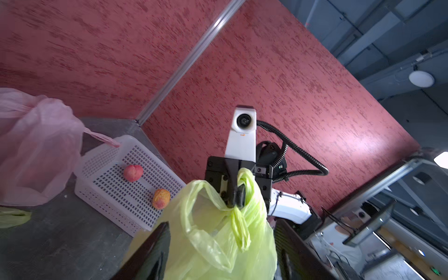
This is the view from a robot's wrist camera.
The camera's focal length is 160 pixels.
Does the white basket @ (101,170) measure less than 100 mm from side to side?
no
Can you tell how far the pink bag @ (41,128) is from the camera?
Somewhere near 327 mm.
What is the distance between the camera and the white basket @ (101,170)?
534 mm.
